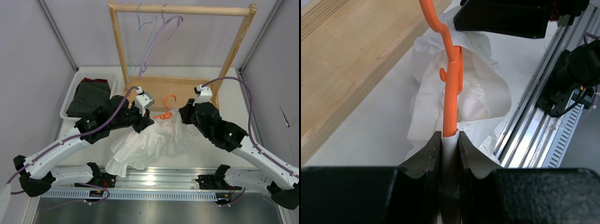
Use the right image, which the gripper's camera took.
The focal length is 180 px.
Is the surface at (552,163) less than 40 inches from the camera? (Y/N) Y
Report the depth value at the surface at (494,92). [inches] Approximately 8.7 inches
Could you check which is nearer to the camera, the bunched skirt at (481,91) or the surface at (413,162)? The surface at (413,162)
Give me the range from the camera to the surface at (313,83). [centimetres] Approximately 43.5 centimetres
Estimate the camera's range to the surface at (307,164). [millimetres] Approximately 395 millimetres
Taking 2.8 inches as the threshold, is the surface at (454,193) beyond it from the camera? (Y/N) Y
